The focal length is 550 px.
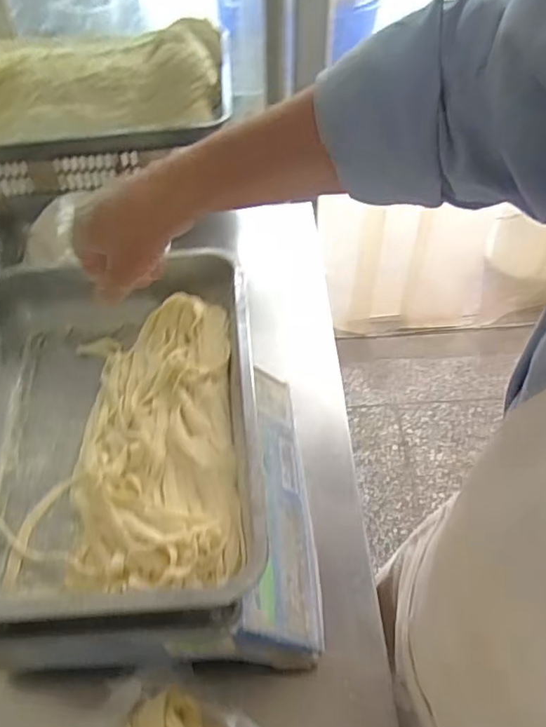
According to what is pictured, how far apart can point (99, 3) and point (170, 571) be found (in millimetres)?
2160

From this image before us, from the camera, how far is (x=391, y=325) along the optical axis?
1935 millimetres

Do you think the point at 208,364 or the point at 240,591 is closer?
the point at 240,591

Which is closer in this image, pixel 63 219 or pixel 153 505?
pixel 153 505

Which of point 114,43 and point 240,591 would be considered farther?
point 114,43

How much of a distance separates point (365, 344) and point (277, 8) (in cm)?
99.7

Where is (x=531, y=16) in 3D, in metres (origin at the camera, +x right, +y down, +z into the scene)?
(0.109, -0.145, 0.272)

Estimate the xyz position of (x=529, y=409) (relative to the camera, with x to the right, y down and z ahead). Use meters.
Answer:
(0.124, 0.027, 0.283)

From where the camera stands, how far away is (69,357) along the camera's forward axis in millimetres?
615

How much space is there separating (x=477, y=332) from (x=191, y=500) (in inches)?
63.61

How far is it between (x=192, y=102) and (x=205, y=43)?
0.128m

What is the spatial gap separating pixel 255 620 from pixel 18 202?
2.559 feet

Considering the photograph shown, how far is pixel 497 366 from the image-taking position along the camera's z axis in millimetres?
1778

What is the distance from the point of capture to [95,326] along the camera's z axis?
2.086 ft

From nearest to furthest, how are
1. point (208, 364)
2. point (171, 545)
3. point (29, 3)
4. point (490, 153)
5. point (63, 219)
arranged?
point (490, 153), point (171, 545), point (208, 364), point (63, 219), point (29, 3)

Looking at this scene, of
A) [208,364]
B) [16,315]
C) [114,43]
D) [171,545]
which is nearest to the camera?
[171,545]

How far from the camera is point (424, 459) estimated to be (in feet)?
5.079

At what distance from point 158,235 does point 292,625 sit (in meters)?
0.352

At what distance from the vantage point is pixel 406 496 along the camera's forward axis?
4.812 feet

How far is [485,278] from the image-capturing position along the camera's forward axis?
186.9cm

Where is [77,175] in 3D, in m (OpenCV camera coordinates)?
(-0.358, -0.324, 1.020)

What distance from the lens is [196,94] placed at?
91.9 cm

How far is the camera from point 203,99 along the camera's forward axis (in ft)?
3.091
